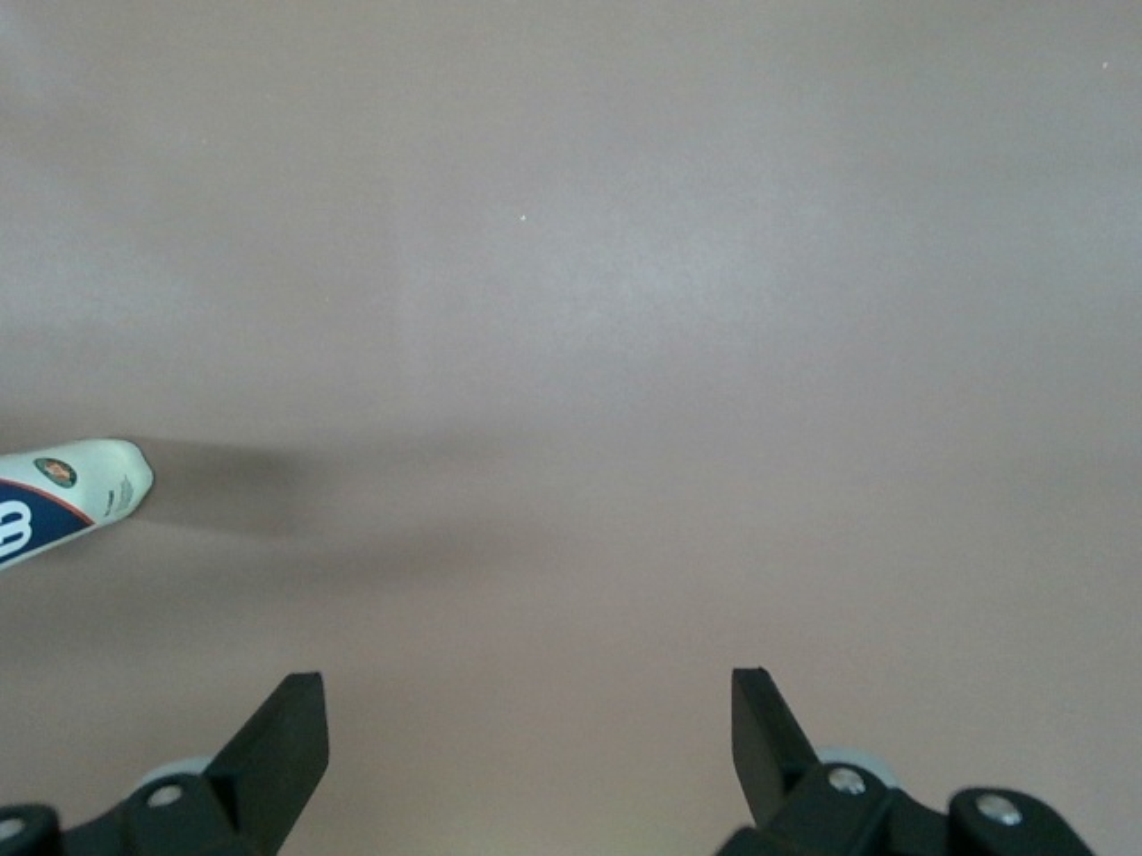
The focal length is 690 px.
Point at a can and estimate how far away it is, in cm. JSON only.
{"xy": [63, 502], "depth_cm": 47.5}
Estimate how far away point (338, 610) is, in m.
0.635
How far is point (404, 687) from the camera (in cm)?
65.0
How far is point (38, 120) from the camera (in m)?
0.561
